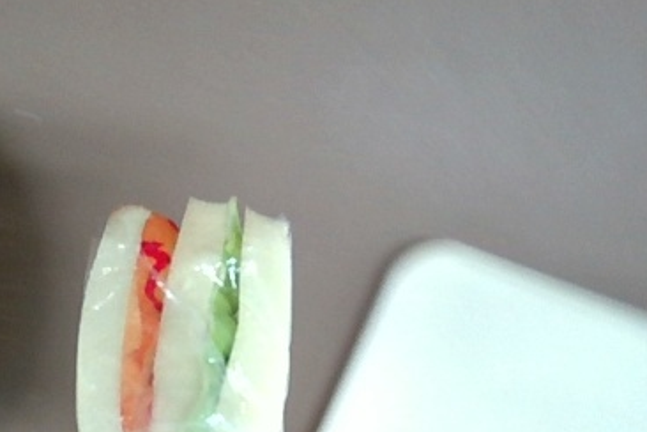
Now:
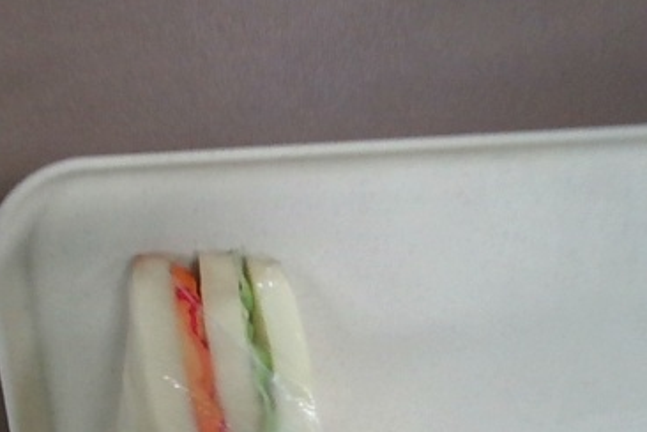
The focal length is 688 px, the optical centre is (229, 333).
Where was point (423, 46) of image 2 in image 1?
[628, 256]
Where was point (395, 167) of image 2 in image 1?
[588, 305]
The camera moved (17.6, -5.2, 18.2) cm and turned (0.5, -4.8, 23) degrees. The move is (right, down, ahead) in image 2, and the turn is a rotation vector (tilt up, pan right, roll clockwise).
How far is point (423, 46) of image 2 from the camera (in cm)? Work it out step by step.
In image 1: (628, 256)
Lens distortion: small
With the camera's turn undone = (628, 256) rotated by (-0.5, 4.8, -23) degrees = (641, 89)
Shift in x = 641 - 423 = 218 px
Pixels from centre = 641 - 229 = 412 px
Depth = (focal length * move right - pixels from centre * move ahead) / shift = (688 * 17.6 - 412 * 18.2) / 218 = (12108.8 - 7498.4) / 218 = 4610.4 / 218 = 21.1 cm
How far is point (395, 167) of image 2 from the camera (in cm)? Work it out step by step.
In image 1: (588, 305)
Lens distortion: small
With the camera's turn undone = (588, 305) rotated by (-0.5, 4.8, -23) degrees = (622, 154)
Shift in x = 622 - 395 = 227 px
Pixels from centre = 622 - 229 = 393 px
Depth = (focal length * move right - pixels from centre * move ahead) / shift = (688 * 17.6 - 393 * 18.2) / 227 = (12108.8 - 7152.6) / 227 = 4956.2 / 227 = 21.8 cm
